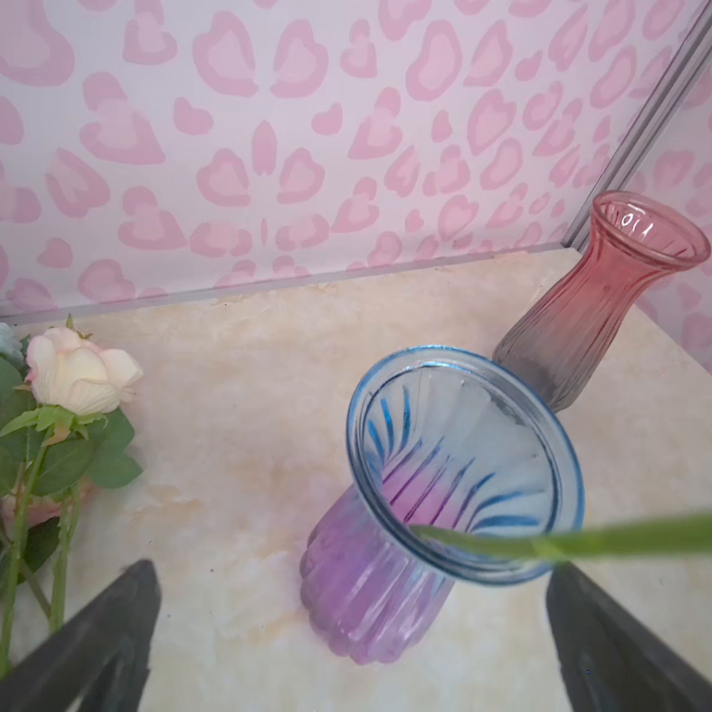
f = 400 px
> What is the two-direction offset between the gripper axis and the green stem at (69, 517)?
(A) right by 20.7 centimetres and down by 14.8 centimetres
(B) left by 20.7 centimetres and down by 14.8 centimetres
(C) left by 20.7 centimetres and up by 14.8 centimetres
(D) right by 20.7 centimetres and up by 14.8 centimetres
(B) left by 20.7 centimetres and down by 14.8 centimetres
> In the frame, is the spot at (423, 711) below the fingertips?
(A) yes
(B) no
(A) yes
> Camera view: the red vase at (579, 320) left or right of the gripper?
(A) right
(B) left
(A) right
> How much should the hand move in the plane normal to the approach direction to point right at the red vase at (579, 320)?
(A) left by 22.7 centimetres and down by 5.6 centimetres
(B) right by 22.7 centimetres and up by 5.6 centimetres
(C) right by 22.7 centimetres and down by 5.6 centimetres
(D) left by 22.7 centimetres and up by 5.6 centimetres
(C) right by 22.7 centimetres and down by 5.6 centimetres
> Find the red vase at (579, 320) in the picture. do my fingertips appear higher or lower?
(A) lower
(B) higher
(A) lower
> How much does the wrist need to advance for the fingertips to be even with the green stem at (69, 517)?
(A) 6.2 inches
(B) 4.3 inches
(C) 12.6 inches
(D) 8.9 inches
(A) 6.2 inches
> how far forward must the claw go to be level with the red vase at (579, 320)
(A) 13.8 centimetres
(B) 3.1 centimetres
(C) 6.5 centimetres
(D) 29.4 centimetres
(D) 29.4 centimetres
